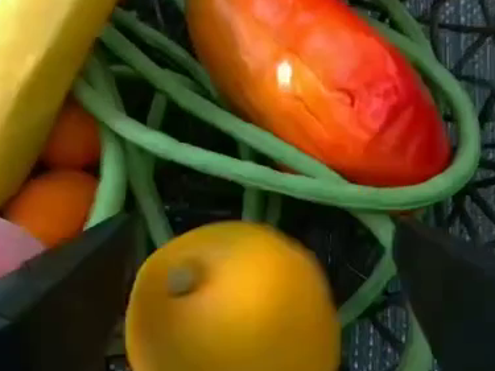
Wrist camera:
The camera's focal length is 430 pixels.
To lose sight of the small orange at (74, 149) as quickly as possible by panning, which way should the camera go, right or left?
right

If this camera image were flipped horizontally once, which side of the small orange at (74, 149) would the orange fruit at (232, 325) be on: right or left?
left

